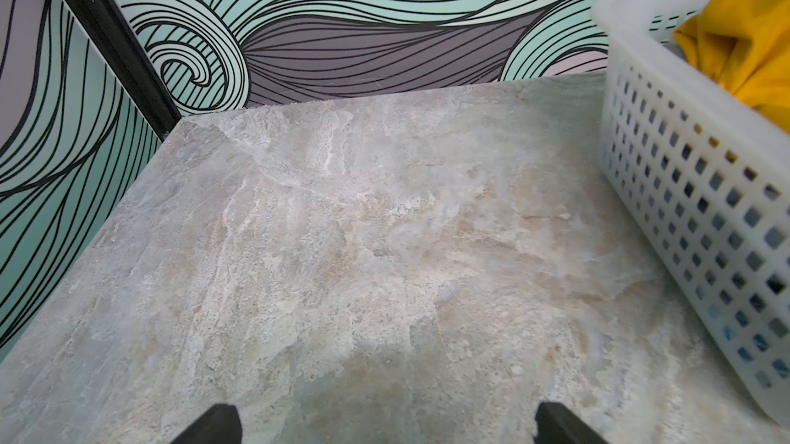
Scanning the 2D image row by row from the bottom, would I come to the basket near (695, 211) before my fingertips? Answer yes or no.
no
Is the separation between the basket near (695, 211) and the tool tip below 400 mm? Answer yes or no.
yes
